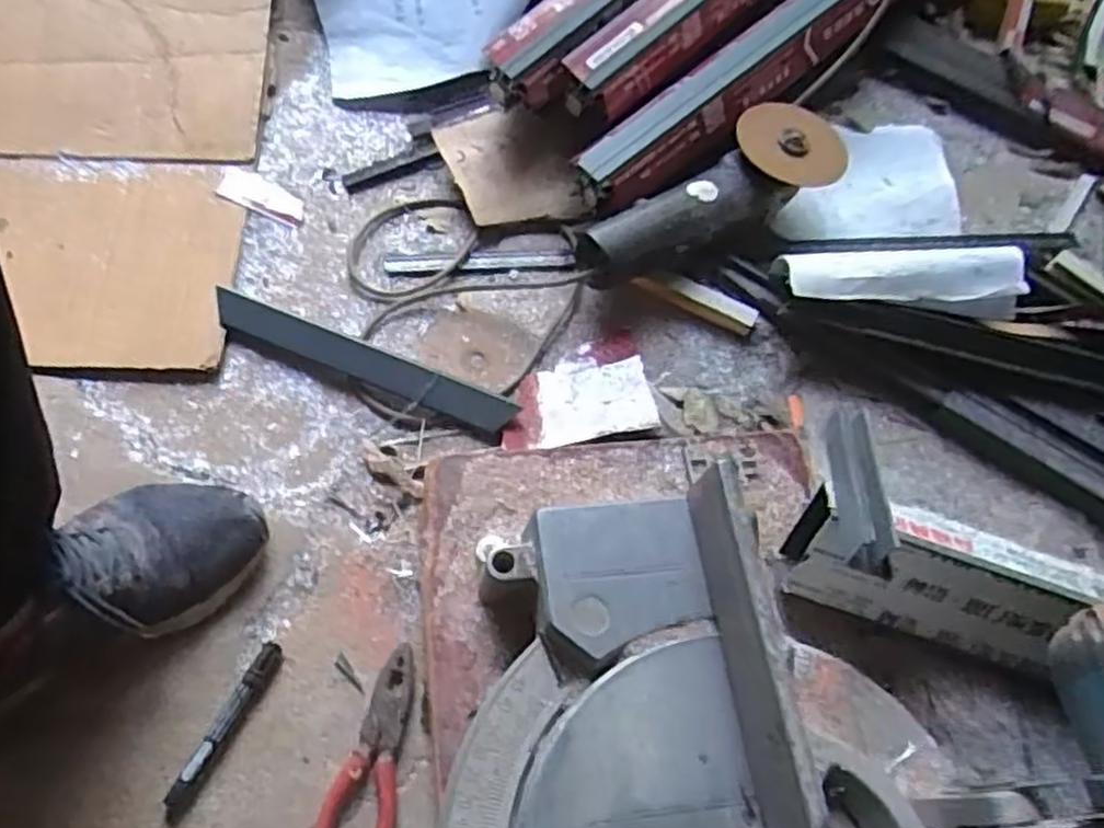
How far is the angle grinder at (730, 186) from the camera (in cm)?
73.6
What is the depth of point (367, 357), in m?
0.678
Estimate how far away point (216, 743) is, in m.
0.571
